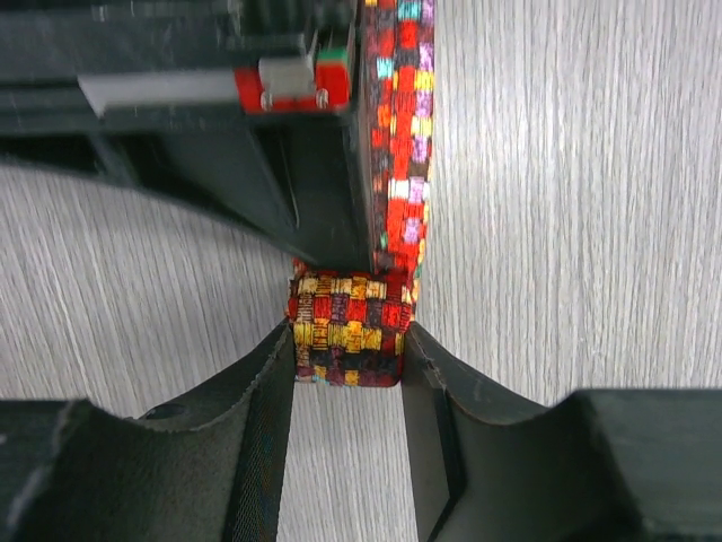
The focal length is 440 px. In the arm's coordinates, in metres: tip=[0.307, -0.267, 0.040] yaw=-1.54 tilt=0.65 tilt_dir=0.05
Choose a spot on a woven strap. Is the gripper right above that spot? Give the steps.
Woven strap: pixel (352, 318)
Where the gripper would land: (352, 327)
Error right in the image ~ 0.000 m
Error up in the image ~ 0.007 m
Image right, in the arm's axes = (cos(yaw), sin(yaw)) = (cos(-1.54), sin(-1.54)) = (0.031, -1.000)
Image up, in the arm's axes = (-sin(yaw), cos(yaw)) = (1.000, 0.031)
Move = error right * image right + error up * image up = 0.000 * (0.031, -1.000) + 0.007 * (1.000, 0.031) = (0.007, 0.000) m
Target = tip + move = (0.307, -0.267) + (0.007, 0.000) = (0.314, -0.267) m
Distance to move = sqrt(0.007**2 + 0.000**2) = 0.007 m
Lined up (within 0.02 m)? 0.007 < 0.02, so yes
